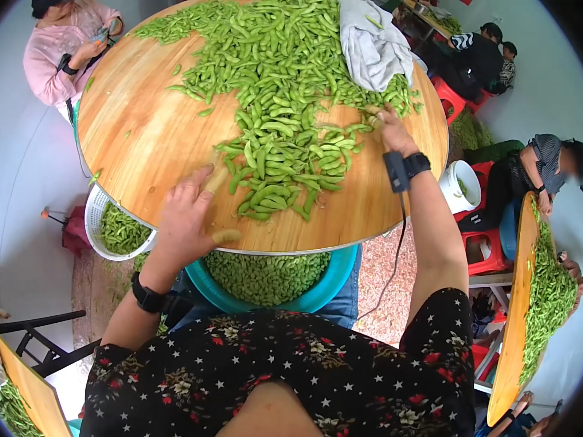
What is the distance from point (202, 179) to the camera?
30.6cm

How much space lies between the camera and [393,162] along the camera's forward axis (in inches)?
13.52

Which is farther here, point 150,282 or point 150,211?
point 150,211

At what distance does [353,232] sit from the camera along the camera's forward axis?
38.4 centimetres

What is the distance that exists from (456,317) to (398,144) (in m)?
0.308

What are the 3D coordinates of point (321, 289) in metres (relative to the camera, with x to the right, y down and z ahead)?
(0.074, 0.171, 0.520)

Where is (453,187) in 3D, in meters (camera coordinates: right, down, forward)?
(0.933, -0.180, 1.023)

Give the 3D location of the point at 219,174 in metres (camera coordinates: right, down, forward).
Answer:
(-0.101, -0.063, 0.300)

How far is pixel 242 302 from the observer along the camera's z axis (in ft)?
1.661

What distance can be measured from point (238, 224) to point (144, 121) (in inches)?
11.96

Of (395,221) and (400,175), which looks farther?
(395,221)

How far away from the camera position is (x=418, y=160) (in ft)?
1.119

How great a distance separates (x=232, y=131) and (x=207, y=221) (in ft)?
0.576

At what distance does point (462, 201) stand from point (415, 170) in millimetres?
1029

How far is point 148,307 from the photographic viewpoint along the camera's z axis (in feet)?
0.853

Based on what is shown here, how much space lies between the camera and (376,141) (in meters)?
0.445

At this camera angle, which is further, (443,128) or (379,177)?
(443,128)

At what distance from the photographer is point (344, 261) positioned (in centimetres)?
53.4

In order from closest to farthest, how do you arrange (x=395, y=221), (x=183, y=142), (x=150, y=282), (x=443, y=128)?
(x=150, y=282) < (x=183, y=142) < (x=395, y=221) < (x=443, y=128)

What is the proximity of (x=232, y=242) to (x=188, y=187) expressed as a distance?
0.109 m

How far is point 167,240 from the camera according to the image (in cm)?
28.0

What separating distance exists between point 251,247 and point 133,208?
0.221m

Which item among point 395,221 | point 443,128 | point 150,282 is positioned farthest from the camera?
point 443,128
